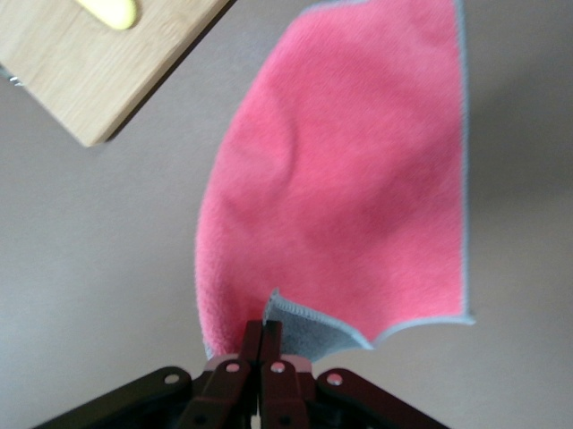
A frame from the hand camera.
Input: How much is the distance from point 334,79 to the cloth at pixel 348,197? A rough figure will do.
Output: About 0.07 m
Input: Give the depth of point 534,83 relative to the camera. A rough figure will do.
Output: About 0.20 m
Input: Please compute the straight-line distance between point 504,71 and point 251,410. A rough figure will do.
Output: About 0.23 m
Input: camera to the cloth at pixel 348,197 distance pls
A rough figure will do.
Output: About 0.23 m
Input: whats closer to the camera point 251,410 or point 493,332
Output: Point 251,410
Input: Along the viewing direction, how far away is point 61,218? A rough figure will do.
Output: About 0.28 m
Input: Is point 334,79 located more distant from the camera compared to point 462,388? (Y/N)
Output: N
